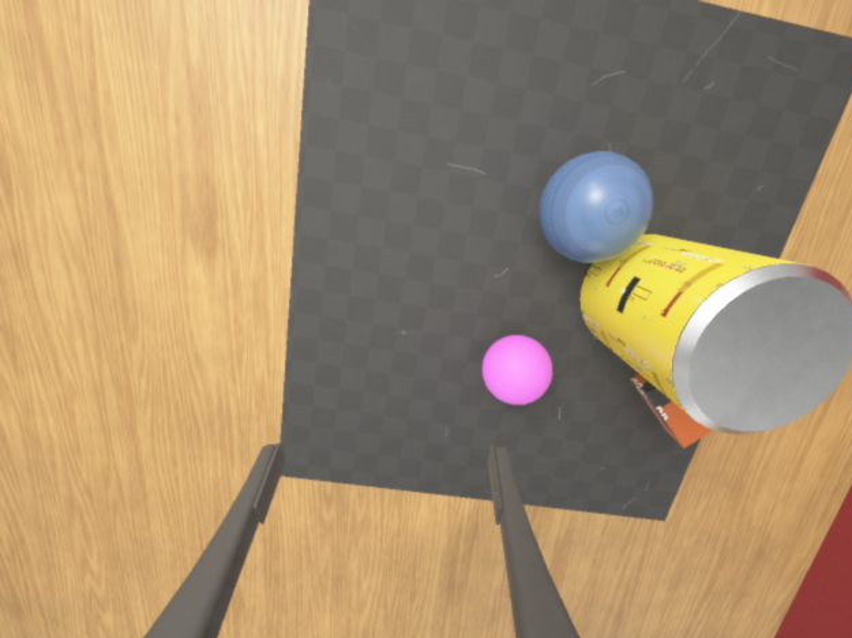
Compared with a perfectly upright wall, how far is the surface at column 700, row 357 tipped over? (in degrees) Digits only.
90

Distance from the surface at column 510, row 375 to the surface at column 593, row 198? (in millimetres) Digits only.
103

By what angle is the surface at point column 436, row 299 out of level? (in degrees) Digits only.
0

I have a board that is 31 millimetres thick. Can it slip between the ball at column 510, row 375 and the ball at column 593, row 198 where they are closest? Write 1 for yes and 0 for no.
1

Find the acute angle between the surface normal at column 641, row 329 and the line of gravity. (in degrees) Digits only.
90

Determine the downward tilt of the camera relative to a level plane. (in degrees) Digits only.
72

